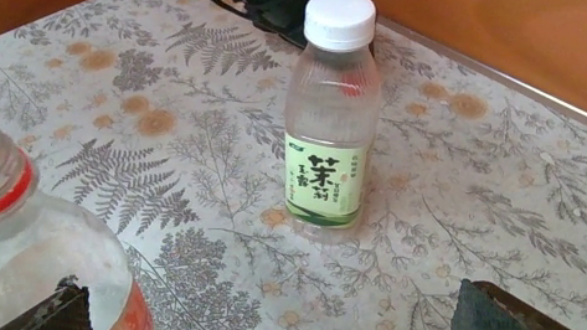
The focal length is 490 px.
Pick the taller bottle at pixel (328, 156) as your reference: is the shorter bottle at pixel (25, 268) to the left or to the right in the frame?
left
Is the white cap at pixel (340, 19) outside the sphere of radius 410 millimetres centered on the gripper fingertips? True or false?
false
quick depth q: does the shorter bottle at pixel (25, 268) need to go farther from the cam or closer to the cam to get to the white cap at pixel (340, 19)?
farther
